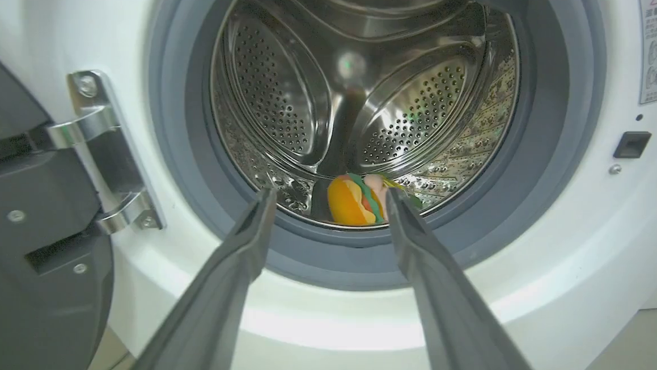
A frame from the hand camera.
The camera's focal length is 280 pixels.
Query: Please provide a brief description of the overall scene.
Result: The photograph looks into the open, front-loading metal drum of a white washing machine, which has a grey rim around its opening. A small, colourful item with orange, teal and pink areas lies at the bottom of the drum. Two dark gripper fingers extend into view from the lower edge.
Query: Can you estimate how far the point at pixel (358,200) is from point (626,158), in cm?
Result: Roughly 31.0cm
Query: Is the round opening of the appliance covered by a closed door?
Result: No, the round opening is not covered by a closed door.
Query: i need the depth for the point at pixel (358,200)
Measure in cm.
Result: Roughly 44.5cm
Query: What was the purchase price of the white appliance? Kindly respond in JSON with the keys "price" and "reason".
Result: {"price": null, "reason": "The purchase price cannot be determined from the photograph."}
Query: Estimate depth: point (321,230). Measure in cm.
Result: Roughly 36.0cm
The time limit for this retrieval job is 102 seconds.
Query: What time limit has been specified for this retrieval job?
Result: 102 seconds.
